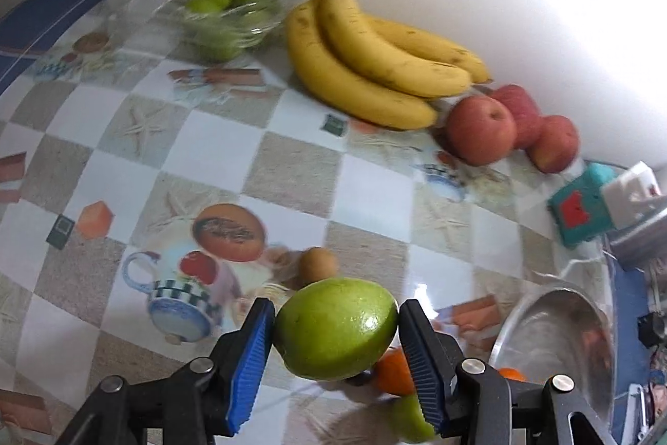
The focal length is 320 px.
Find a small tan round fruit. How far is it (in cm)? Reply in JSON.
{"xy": [317, 262], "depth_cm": 19.6}
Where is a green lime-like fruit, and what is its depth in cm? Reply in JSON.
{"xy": [334, 327], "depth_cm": 9.9}
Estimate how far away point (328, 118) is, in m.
0.272
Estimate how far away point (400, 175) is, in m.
0.267
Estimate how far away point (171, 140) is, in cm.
22.0
